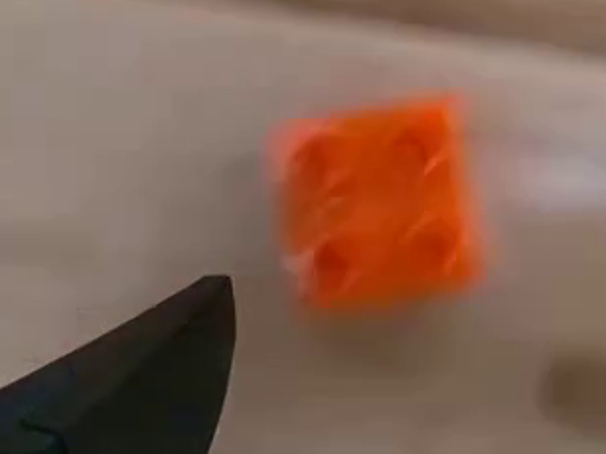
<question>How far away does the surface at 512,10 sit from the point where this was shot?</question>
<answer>0.120 metres</answer>
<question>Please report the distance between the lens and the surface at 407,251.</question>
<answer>0.107 metres</answer>
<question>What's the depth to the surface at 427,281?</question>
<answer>0.108 metres</answer>
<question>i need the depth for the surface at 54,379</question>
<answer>0.073 metres</answer>
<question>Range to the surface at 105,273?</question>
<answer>0.138 metres</answer>
